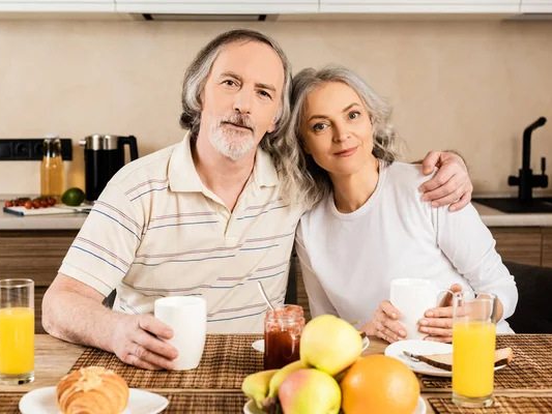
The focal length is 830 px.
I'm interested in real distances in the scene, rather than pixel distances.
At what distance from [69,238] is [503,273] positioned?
1541mm

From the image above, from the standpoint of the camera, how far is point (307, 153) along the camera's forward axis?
6.76 feet

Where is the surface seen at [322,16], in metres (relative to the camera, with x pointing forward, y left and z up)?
(3.16, -0.18, 0.73)

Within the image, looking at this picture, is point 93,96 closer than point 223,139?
No

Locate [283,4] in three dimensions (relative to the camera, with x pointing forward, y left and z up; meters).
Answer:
(2.95, -0.03, 0.72)

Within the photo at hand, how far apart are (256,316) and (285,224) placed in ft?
0.76

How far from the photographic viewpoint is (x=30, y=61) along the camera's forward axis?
3314 mm

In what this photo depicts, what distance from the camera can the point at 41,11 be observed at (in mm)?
2973

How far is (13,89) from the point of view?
332 cm

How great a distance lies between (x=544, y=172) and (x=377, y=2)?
0.99 metres

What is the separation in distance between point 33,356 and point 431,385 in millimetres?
644

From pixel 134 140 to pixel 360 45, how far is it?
3.24 ft

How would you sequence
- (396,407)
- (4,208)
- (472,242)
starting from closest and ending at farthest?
(396,407) → (472,242) → (4,208)

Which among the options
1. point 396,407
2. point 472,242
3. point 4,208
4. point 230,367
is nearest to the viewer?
point 396,407

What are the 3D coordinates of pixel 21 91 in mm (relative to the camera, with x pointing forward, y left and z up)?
(3322, 1023, 464)

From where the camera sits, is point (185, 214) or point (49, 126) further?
point (49, 126)

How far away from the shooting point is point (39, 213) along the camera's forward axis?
2852mm

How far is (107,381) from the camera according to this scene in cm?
114

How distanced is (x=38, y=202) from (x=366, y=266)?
146 cm

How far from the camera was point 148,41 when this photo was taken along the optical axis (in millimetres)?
3310

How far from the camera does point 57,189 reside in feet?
10.8

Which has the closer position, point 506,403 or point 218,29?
point 506,403

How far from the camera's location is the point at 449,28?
132 inches
